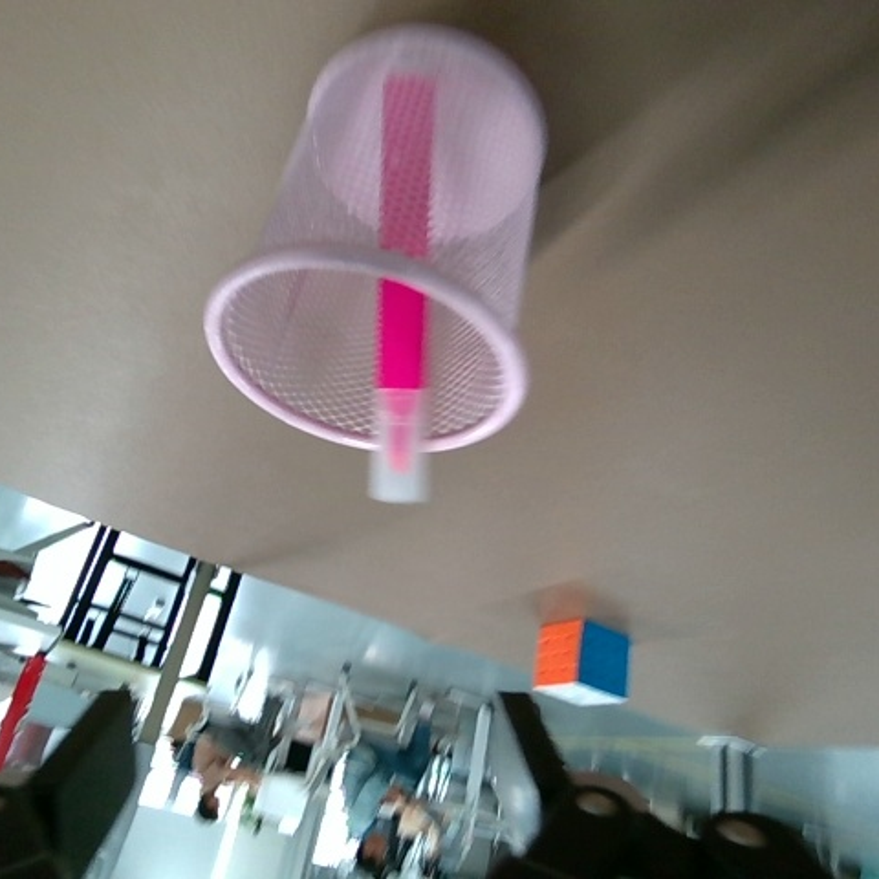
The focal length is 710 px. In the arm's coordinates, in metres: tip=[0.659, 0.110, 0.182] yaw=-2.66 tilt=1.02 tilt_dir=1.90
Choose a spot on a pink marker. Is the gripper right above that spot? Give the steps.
Pink marker: at (400, 332)
Spot straight below the gripper: (456, 158)
Gap right in the image ≈ -0.005 m
Gap up in the image ≈ -0.012 m
Image right, in the arm's axes = (cos(yaw), sin(yaw)) = (cos(-2.66), sin(-2.66)) = (-0.886, -0.463)
Image up, in the arm's axes = (-sin(yaw), cos(yaw)) = (0.463, -0.886)
Move = gap right × image right + gap up × image up = -0.005 × (-0.886, -0.463) + (-0.012) × (0.463, -0.886) = (-0.001, 0.013) m
New position = tip + move = (0.659, 0.110) + (-0.001, 0.013) = (0.658, 0.123) m
Distance to move = √((-0.001)² + 0.013²) = 0.013 m
Lined up (within 0.02 m)? 0.013 < 0.02, so yes
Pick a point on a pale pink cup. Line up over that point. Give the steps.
Pale pink cup: at (321, 237)
Spot straight below the gripper: (456, 158)
Gap right in the image ≈ -0.026 m
Gap up in the image ≈ 0.037 m (as if seen from straight overhead; perspective puts the point's pixel below the landing spot)
Image right, in the arm's axes = (cos(yaw), sin(yaw)) = (cos(-2.66), sin(-2.66)) = (-0.886, -0.463)
Image up, in the arm's axes = (-sin(yaw), cos(yaw)) = (0.463, -0.886)
Move = gap right × image right + gap up × image up = -0.026 × (-0.886, -0.463) + 0.037 × (0.463, -0.886) = (0.040, -0.021) m
New position = tip + move = (0.659, 0.110) + (0.040, -0.021) = (0.699, 0.089) m
Distance to move = √(0.040² + (-0.021)²) = 0.045 m
Lined up before the move (within 0.02 m)? 0.045 ≥ 0.02, so no
